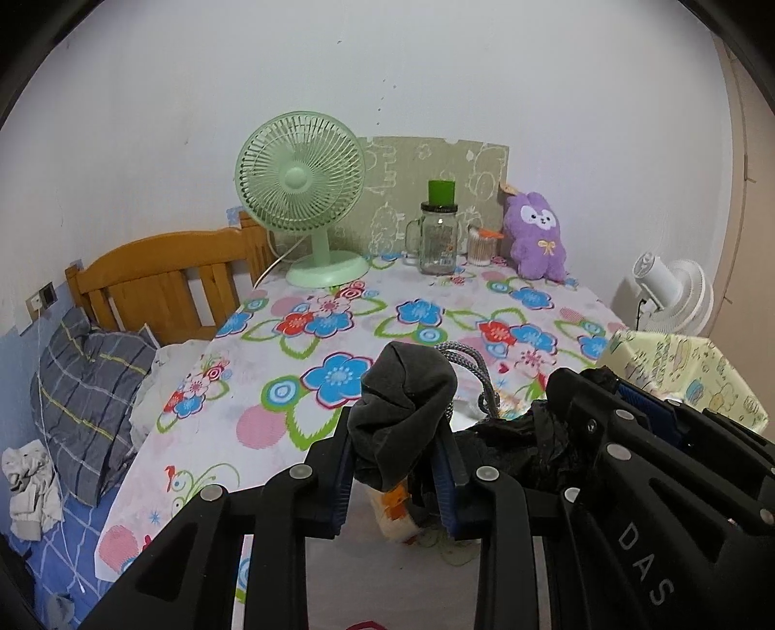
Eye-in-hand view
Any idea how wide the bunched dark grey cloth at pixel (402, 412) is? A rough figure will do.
The width of the bunched dark grey cloth at pixel (402, 412) is 1 in.
